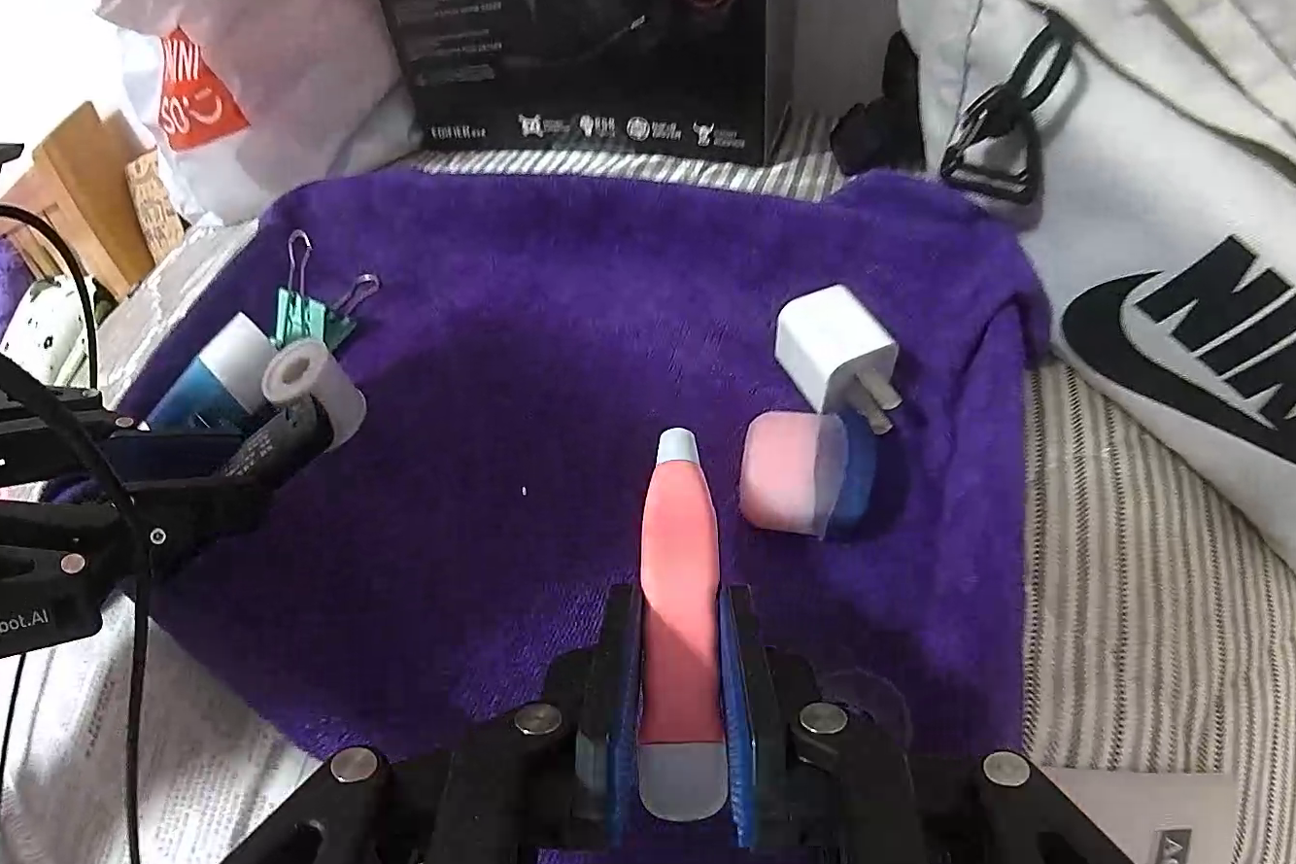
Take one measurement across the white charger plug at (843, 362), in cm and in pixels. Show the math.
Actual span ≈ 3.2 cm
Endpoints: (802, 395), (885, 330)
Apparent span = √((885 - 802)² + (395 - 330)²) = 105 px
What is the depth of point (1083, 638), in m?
0.140
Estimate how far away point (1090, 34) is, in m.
0.109
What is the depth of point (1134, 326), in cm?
14.6
